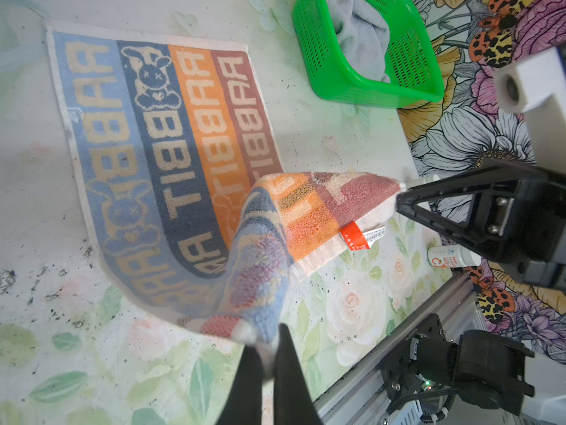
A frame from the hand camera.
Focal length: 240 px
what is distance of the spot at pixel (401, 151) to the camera About 600 mm
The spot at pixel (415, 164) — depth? About 701 mm
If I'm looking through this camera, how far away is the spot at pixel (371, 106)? About 561 mm
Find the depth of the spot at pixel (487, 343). About 363 mm
